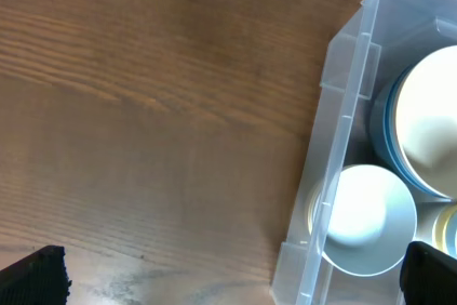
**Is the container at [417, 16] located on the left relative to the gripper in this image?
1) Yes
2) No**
2

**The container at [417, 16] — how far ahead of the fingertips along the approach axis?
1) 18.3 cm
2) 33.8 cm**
2

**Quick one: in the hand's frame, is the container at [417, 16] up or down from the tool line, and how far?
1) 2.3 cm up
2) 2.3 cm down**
1

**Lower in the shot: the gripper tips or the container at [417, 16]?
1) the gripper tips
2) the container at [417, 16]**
1

